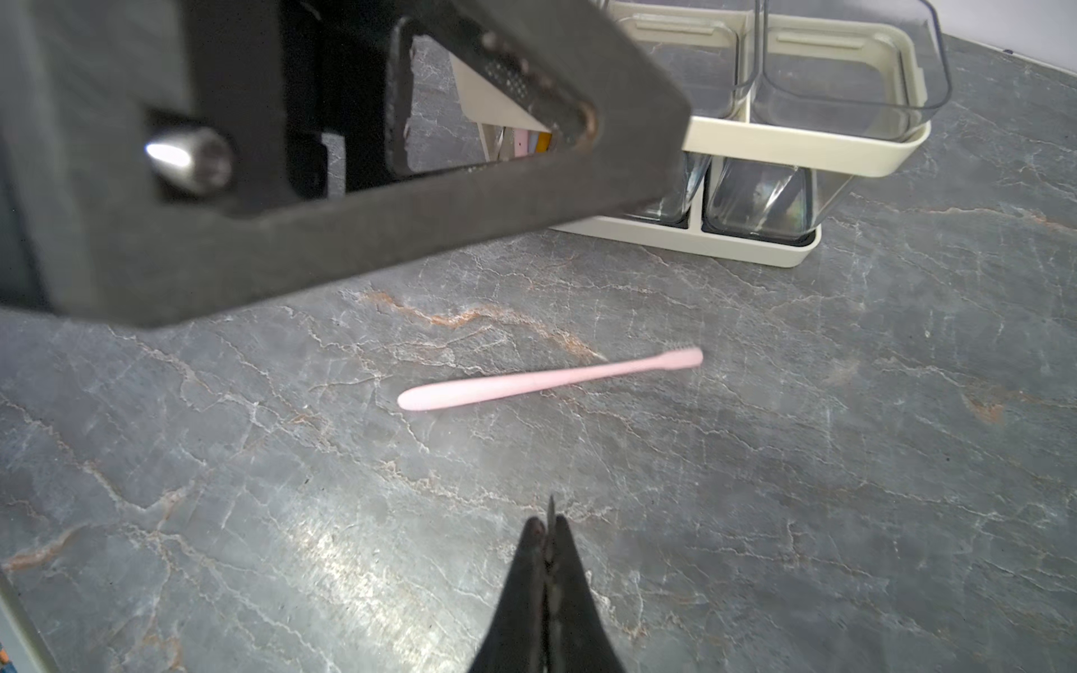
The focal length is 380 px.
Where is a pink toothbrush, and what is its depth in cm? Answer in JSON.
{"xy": [439, 396], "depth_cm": 24.0}
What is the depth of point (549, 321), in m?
0.26
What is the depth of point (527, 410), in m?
0.23
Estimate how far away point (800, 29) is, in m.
0.20
